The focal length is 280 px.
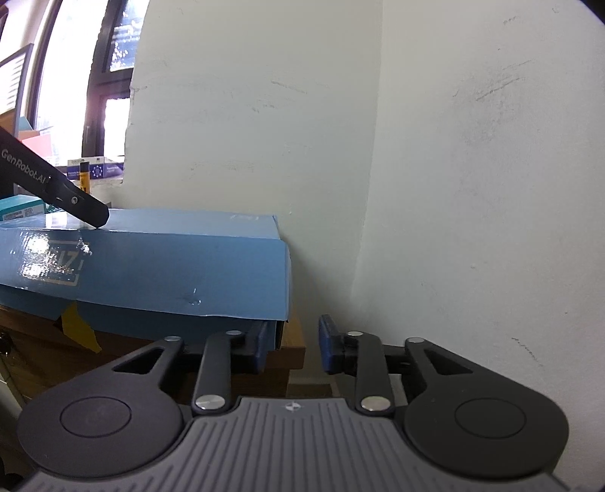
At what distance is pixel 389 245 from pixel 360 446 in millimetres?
490

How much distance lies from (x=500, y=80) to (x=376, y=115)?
1.255 feet

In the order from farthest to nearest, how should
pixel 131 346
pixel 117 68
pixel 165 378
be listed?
pixel 117 68 → pixel 131 346 → pixel 165 378

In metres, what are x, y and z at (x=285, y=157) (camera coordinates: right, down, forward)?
(-0.020, -0.204, 0.578)

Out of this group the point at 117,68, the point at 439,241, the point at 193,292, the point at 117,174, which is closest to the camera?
the point at 193,292

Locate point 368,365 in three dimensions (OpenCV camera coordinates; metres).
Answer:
(0.021, 0.032, 0.073)

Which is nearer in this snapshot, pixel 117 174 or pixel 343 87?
pixel 343 87

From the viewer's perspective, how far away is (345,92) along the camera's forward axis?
53.7 cm

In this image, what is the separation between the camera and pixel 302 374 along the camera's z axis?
75.9cm

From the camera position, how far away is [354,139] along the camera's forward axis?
1.878ft

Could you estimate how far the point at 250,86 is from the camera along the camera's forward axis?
1.716ft

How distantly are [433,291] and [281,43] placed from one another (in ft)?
1.891

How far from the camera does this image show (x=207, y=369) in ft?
0.227

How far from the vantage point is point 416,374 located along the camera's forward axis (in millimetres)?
68

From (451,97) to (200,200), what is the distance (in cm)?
52.4

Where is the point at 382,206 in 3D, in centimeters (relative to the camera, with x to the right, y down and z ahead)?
(17.4, -9.4, 53.6)

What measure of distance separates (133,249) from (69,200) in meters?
0.053

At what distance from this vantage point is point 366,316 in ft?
1.926

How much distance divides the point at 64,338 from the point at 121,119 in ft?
5.265

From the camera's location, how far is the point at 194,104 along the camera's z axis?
0.525 m

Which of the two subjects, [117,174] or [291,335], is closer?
[291,335]

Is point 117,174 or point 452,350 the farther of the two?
point 117,174

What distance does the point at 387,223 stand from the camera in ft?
1.697
